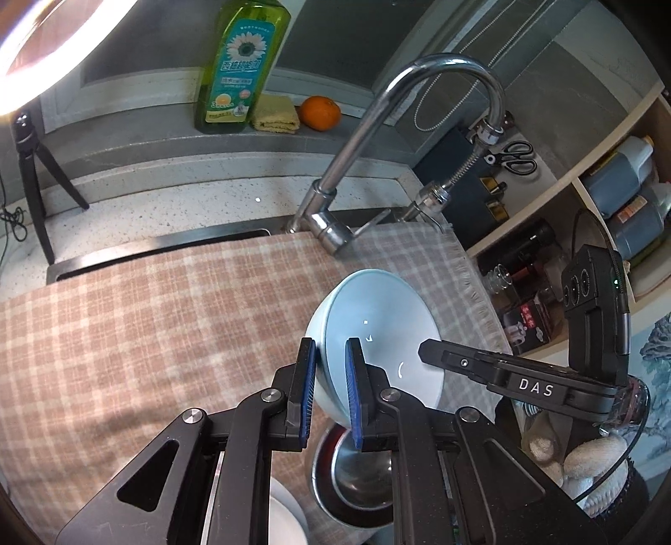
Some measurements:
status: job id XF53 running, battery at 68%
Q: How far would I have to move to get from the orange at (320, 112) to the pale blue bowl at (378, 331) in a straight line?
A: Approximately 15.2in.
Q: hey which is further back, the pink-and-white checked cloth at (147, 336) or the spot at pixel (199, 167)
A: The spot at pixel (199, 167) is more distant.
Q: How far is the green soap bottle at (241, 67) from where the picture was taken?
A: The depth is 8.8in.
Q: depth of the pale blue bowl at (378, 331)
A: 6.7in or so.
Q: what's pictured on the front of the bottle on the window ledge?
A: there's a big white daisy-like flower on its label.
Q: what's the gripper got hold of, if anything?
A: it's gripping the edge of a pale, shiny bowl.
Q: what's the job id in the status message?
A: the job id is XF53.
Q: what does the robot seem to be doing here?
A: moving dishes by the sink
